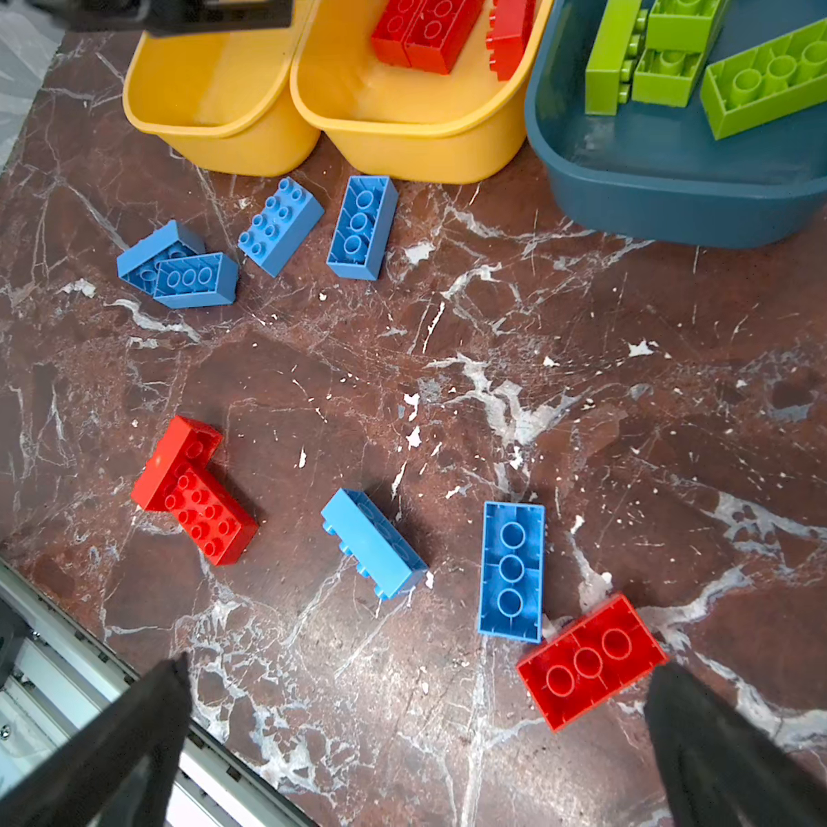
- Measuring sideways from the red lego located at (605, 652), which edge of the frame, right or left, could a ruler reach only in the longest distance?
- left
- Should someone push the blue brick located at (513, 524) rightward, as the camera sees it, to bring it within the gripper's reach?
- no
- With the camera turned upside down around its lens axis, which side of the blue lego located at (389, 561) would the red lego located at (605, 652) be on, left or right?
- left
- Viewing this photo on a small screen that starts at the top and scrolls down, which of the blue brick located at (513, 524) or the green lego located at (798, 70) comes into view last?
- the blue brick
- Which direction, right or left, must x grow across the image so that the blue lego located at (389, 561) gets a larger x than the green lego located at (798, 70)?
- left
